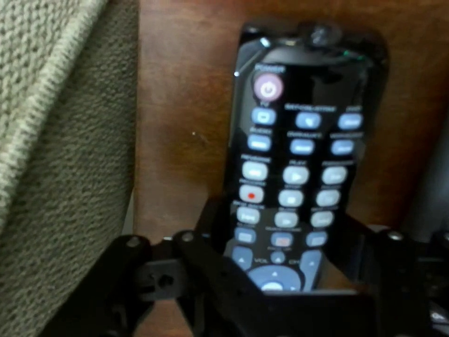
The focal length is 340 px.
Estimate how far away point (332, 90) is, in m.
0.107
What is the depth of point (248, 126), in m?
0.116
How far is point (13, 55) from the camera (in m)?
0.108
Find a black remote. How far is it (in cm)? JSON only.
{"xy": [311, 71], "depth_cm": 10.5}
